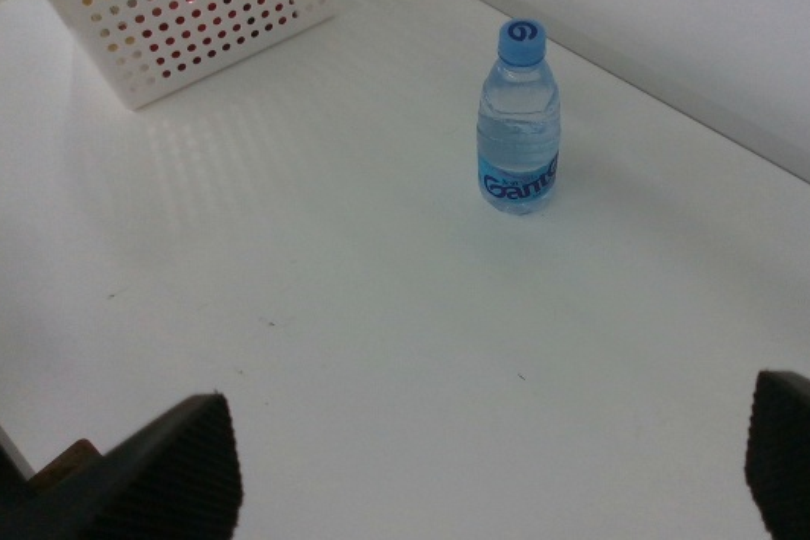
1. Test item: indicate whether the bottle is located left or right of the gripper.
right
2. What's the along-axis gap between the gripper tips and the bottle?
410 millimetres
